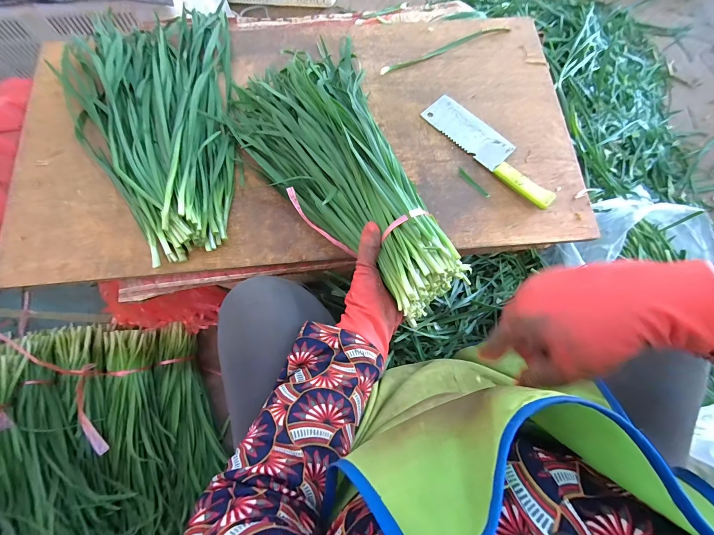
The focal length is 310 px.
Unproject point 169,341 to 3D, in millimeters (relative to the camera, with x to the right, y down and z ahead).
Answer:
(-433, 172, 726)

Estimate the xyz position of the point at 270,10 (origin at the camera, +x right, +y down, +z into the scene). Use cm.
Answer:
(-30.3, -90.8, 110.6)

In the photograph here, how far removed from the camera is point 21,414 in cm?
56.2

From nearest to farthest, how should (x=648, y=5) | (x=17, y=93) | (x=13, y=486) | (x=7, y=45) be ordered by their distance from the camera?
(x=13, y=486) < (x=17, y=93) < (x=7, y=45) < (x=648, y=5)

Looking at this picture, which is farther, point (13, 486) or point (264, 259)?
point (13, 486)

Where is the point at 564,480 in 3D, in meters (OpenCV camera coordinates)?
(0.130, 0.134, 0.197)

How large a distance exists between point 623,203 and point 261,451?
3.024 feet

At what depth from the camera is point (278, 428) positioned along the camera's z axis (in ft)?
0.913

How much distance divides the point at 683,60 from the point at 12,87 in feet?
6.209

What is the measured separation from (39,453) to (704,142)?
189.5 centimetres

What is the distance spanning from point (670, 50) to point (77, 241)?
1795 mm

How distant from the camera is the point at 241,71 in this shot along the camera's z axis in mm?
567

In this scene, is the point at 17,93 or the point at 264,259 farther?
the point at 17,93

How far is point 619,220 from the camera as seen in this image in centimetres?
66.3

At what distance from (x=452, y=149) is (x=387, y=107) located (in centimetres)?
13.3

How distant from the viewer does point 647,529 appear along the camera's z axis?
6.73 inches

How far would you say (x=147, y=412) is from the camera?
651mm

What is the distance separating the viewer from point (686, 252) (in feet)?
2.472

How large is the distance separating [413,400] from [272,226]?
0.316 meters

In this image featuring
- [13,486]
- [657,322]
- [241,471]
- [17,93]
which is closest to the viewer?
[657,322]

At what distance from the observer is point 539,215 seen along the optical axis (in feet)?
1.628

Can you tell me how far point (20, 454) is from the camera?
0.537m

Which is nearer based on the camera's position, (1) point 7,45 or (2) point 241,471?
(2) point 241,471
